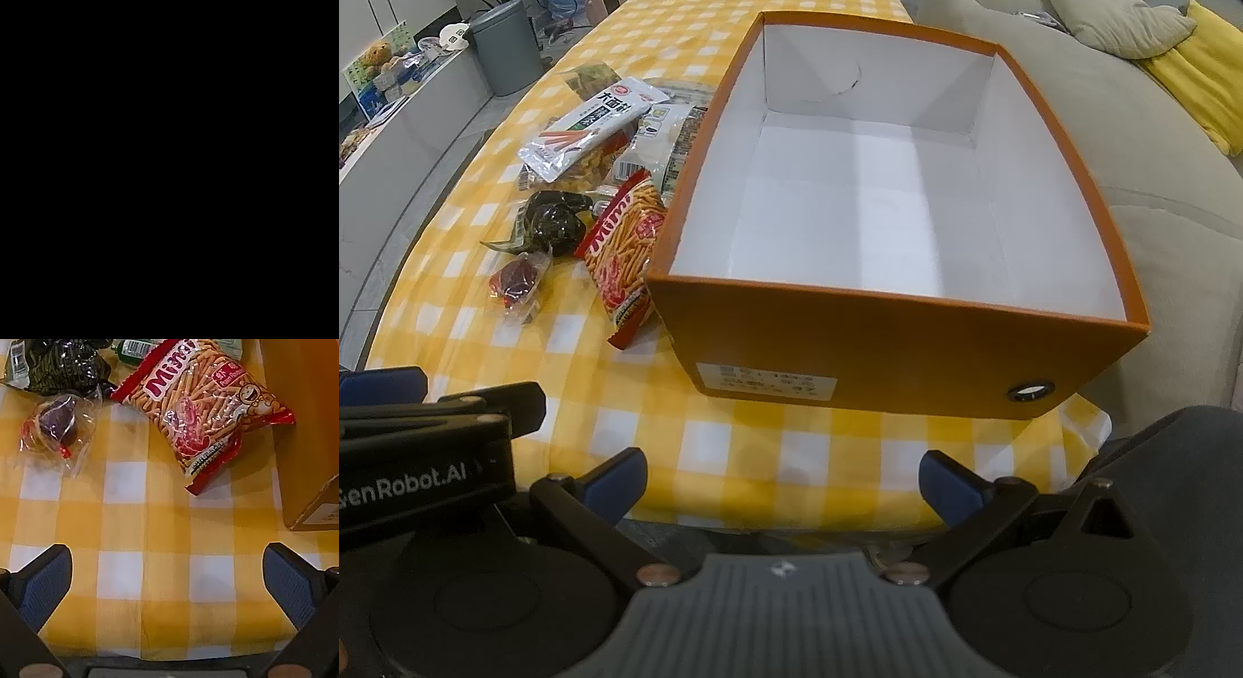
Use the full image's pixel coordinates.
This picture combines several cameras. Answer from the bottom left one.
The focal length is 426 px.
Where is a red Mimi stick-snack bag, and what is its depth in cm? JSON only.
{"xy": [205, 396], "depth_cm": 25.7}
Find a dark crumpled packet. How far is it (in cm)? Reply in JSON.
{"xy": [58, 359], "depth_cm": 28.5}
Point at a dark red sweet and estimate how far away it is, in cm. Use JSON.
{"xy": [58, 430], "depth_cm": 25.0}
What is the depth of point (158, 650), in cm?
22.4
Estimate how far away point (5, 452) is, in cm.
27.6
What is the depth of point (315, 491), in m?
0.209
